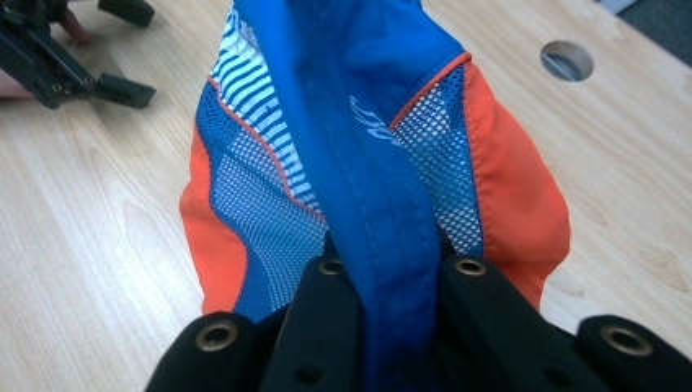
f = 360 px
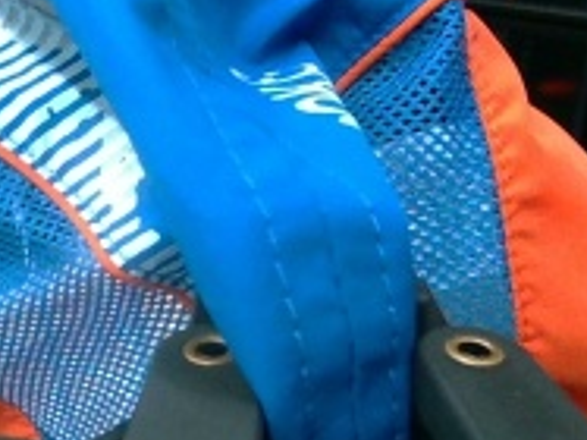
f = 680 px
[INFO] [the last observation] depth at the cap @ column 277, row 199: 7.3 centimetres
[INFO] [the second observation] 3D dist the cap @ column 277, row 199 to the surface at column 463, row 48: 5.5 centimetres
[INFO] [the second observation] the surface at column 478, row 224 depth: 10.8 centimetres
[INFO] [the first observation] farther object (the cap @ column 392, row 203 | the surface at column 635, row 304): the surface at column 635, row 304
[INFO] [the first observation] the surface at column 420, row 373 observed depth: 7.6 centimetres
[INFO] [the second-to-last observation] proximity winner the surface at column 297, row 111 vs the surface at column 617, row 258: the surface at column 297, row 111
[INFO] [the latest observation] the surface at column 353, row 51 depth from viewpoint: 11.1 centimetres
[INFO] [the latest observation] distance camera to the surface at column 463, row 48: 11.2 centimetres
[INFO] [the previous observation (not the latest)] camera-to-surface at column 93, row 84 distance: 25.8 centimetres
